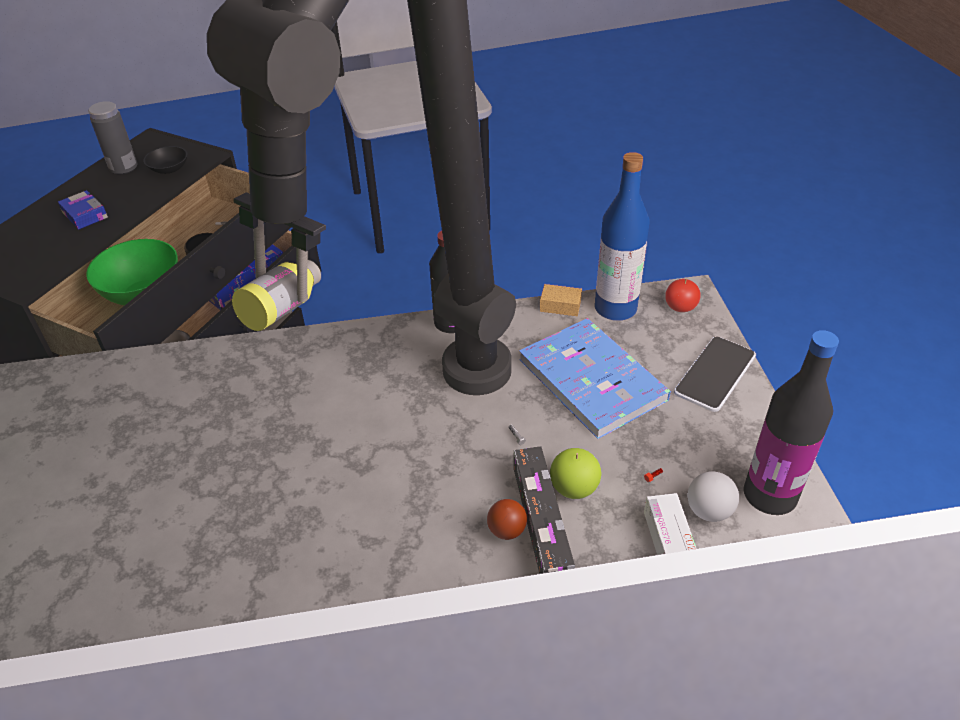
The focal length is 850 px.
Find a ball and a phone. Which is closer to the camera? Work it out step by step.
Ball: at (713, 496), depth ≈ 114.1 cm
Phone: at (714, 374), depth ≈ 137.8 cm
Compare the depths: 114.1 < 137.8
Closer: ball
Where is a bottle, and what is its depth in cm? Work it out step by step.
Pixel: (623, 246)
Edge pixels: (601, 233), (646, 239)
Size in pixels = sqrt((646 - 601)^2 + (239 - 233)^2) = 45 px
Real size ≈ 7.2 cm
Distance = focal length * real size / size in pixels = 850 * 7.2 / 45 = 136.0 cm
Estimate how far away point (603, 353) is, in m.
1.400
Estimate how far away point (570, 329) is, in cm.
144.3
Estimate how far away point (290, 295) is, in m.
0.956
